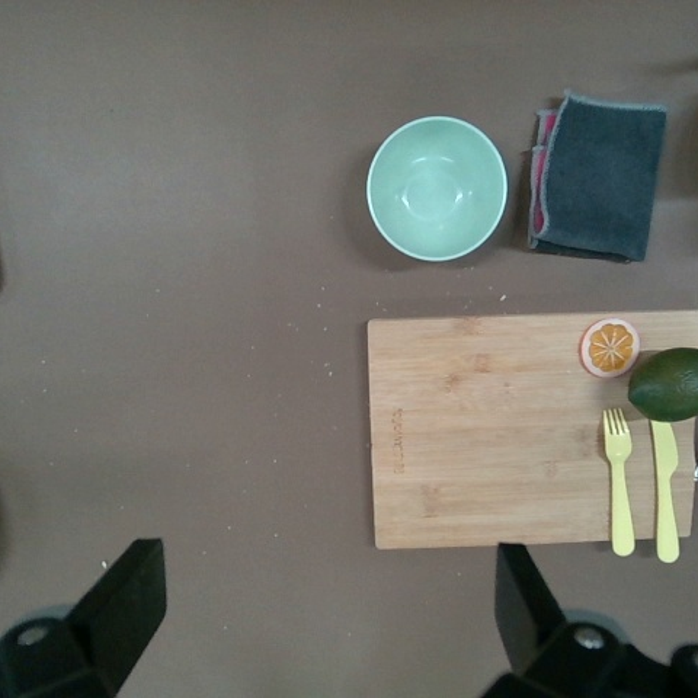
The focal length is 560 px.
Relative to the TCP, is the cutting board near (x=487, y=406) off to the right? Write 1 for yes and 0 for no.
1
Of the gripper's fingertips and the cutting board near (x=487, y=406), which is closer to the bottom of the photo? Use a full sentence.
The gripper's fingertips are closer to the bottom edge than the cutting board near (x=487, y=406).
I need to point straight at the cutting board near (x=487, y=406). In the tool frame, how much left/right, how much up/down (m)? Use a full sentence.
The sideways and vertical offset from the gripper's axis to the cutting board near (x=487, y=406) is 0.13 metres right and 0.04 metres down.
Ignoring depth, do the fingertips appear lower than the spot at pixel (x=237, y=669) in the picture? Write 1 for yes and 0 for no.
0.
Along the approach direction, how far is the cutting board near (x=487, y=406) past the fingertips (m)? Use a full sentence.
Along the tool axis, the cutting board near (x=487, y=406) sits beyond the tool tip by 0.39 metres.
